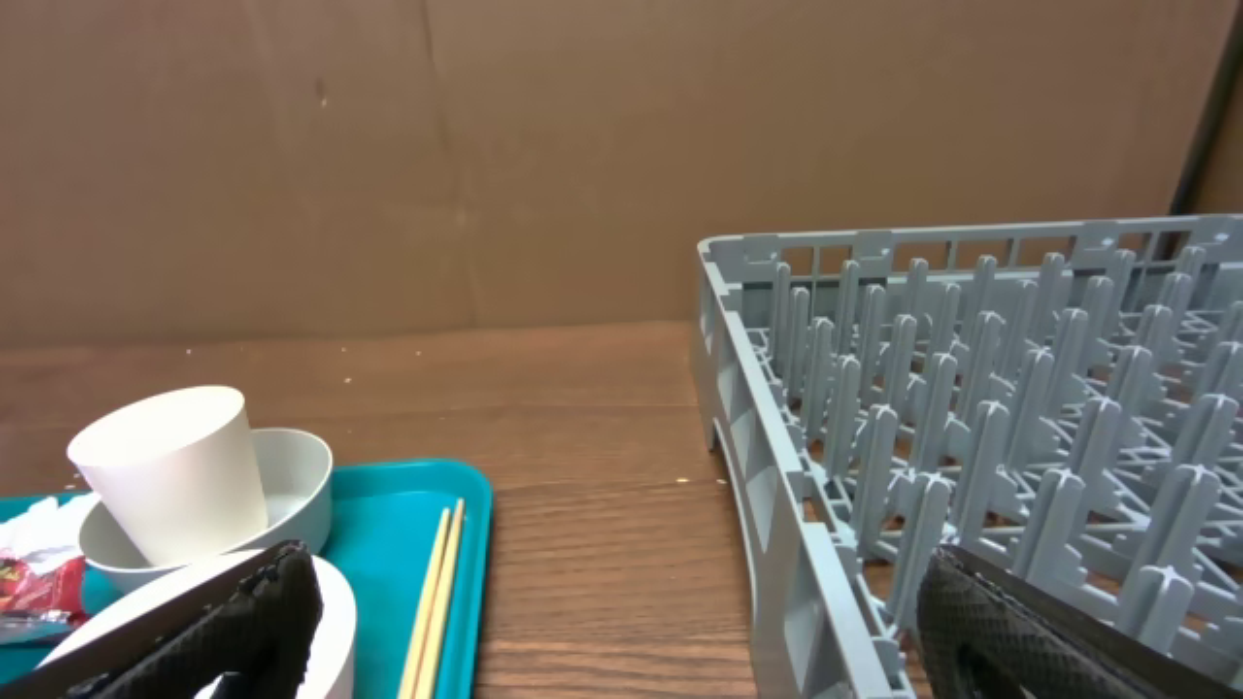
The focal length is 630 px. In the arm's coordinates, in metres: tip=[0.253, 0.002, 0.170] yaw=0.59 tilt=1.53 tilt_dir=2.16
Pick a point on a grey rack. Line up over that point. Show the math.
Grey rack: pixel (933, 391)
Where the gripper would land: below the image
Error right in the image ≈ 0.170 m
Error up in the image ≈ 0.232 m
Image right, in the arm's axes = (cos(yaw), sin(yaw)) = (cos(0.59), sin(0.59)) = (0.831, 0.556)
Image up, in the arm's axes = (-sin(yaw), cos(yaw)) = (-0.556, 0.831)
Move = error right * image right + error up * image up = 0.170 * (0.831, 0.556) + 0.232 * (-0.556, 0.831) = (0.012, 0.287) m
New position = tip + move = (0.253, 0.002) + (0.012, 0.287) = (0.265, 0.289) m
Length of the move = sqrt(0.012^2 + 0.287^2) = 0.287 m
Lined up to begin with (within 0.02 m)? 0.287 >= 0.02, so no
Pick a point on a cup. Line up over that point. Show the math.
Cup: pixel (181, 472)
Where the gripper would land: below the image
Error right in the image ≈ -0.214 m
Error up in the image ≈ 0.170 m
Image right, in the arm's axes = (cos(yaw), sin(yaw)) = (cos(0.59), sin(0.59)) = (0.831, 0.556)
Image up, in the arm's axes = (-sin(yaw), cos(yaw)) = (-0.556, 0.831)
Move = error right * image right + error up * image up = -0.214 * (0.831, 0.556) + 0.170 * (-0.556, 0.831) = (-0.272, 0.022) m
New position = tip + move = (0.253, 0.002) + (-0.272, 0.022) = (-0.019, 0.024) m
Length of the move = sqrt((-0.272)^2 + 0.022^2) = 0.273 m
Lined up to begin with (within 0.02 m)? 0.273 >= 0.02, so no
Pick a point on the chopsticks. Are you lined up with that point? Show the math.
Chopsticks: pixel (437, 591)
Where the gripper would land: below the image
Error right in the image ≈ -0.099 m
Error up in the image ≈ 0.159 m
Image right, in the arm's axes = (cos(yaw), sin(yaw)) = (cos(0.59), sin(0.59)) = (0.831, 0.556)
Image up, in the arm's axes = (-sin(yaw), cos(yaw)) = (-0.556, 0.831)
Move = error right * image right + error up * image up = -0.099 * (0.831, 0.556) + 0.159 * (-0.556, 0.831) = (-0.171, 0.077) m
New position = tip + move = (0.253, 0.002) + (-0.171, 0.077) = (0.082, 0.079) m
Length of the move = sqrt((-0.171)^2 + 0.077^2) = 0.188 m
Lined up (within 0.02 m)? 0.188 >= 0.02, so no
